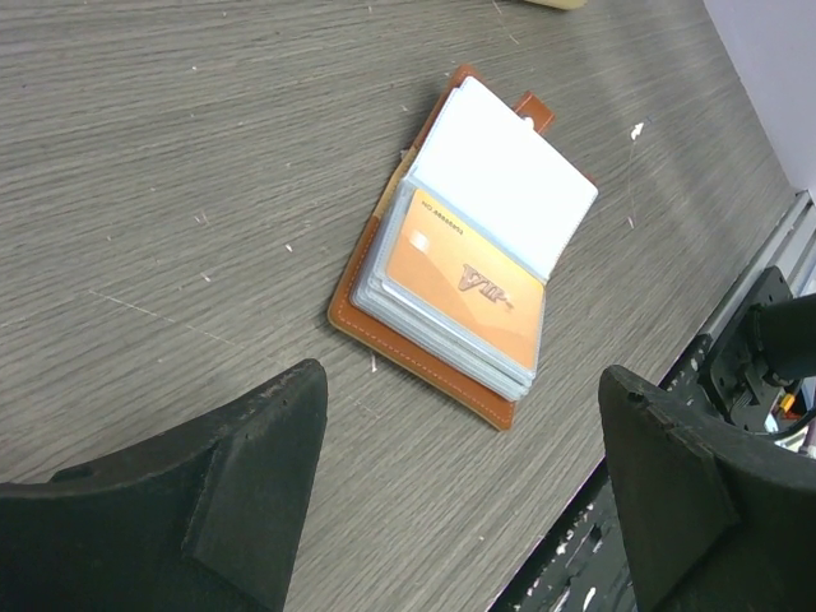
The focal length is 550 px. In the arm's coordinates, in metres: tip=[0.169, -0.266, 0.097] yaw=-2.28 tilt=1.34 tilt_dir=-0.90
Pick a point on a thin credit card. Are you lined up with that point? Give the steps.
Thin credit card: at (449, 267)
Going straight down, the gripper lands at: (327, 423)
Gap right in the image ≈ 0.039 m
Gap up in the image ≈ 0.071 m
Image right, in the arm's axes = (cos(yaw), sin(yaw)) = (cos(-2.28), sin(-2.28)) = (-0.651, -0.759)
Image up, in the arm's axes = (-sin(yaw), cos(yaw)) = (0.759, -0.651)
Move = gap right * image right + gap up * image up = 0.039 * (-0.651, -0.759) + 0.071 * (0.759, -0.651) = (0.028, -0.076) m
Target = tip + move = (0.169, -0.266) + (0.028, -0.076) = (0.197, -0.342) m
Length of the move = sqrt(0.028^2 + (-0.076)^2) = 0.081 m
Lined up (within 0.02 m)? 0.081 >= 0.02, so no
